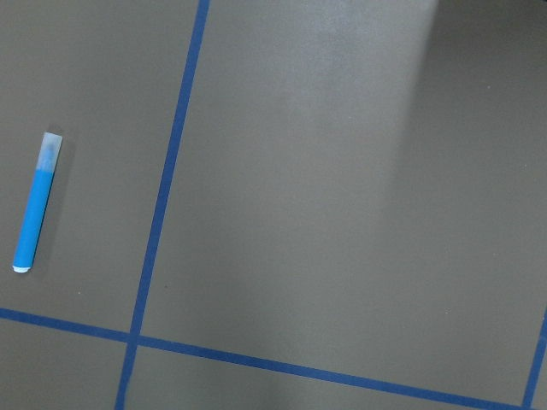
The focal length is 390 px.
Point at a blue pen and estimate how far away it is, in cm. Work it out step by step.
Position in the image: (37, 206)
Opposite edges: (20, 272), (54, 134)
Size in the image = sqrt((54 - 20)^2 + (272 - 134)^2) = 142 px
True size: about 13.2 cm
Depth = focal length * true size / size in the image = 390 * 13.2 / 142 = 36.3 cm
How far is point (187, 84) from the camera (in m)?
0.373
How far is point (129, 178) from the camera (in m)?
0.375
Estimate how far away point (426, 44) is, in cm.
37.7
